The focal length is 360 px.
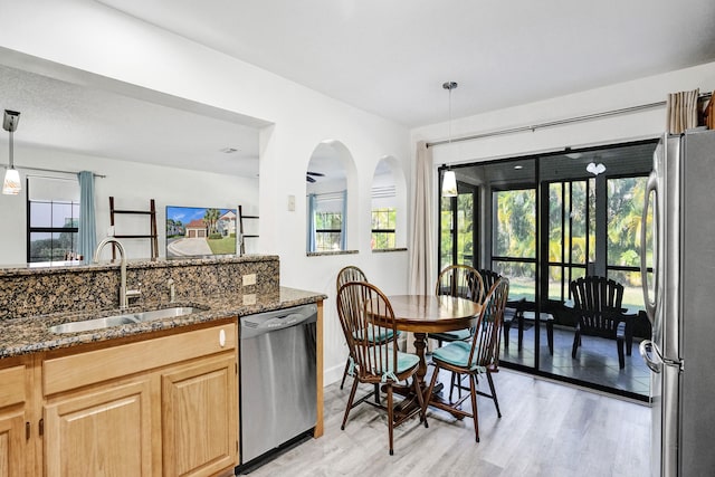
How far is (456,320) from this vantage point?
7.76ft

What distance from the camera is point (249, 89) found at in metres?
2.63

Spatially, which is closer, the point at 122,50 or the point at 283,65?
the point at 122,50

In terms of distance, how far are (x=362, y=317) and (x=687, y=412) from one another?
1.68 meters

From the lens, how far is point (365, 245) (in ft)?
12.0

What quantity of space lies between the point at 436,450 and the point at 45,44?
9.93ft

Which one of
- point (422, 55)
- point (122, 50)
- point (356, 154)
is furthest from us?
point (356, 154)

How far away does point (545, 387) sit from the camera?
10.5ft

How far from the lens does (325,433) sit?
7.93ft

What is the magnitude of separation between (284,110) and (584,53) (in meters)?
2.18

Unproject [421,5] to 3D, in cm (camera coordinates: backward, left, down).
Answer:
(-197, -35, -126)

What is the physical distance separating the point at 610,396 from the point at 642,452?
892mm

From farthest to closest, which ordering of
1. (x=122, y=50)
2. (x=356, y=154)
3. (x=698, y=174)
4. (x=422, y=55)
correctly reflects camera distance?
(x=356, y=154) > (x=422, y=55) > (x=122, y=50) > (x=698, y=174)

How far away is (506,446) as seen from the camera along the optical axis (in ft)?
7.44

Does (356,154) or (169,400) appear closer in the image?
(169,400)

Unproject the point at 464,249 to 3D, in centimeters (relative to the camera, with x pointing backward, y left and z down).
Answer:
(-411, -120, 13)

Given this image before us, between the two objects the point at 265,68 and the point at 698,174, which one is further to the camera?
the point at 265,68

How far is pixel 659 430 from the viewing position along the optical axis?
1659mm

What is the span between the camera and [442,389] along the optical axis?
10.1 feet

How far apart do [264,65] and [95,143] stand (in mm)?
3360

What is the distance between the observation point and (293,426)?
2221 millimetres

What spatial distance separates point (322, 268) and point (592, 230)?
2.42 m

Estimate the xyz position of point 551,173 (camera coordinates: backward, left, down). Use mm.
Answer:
(-3449, -1835, -613)
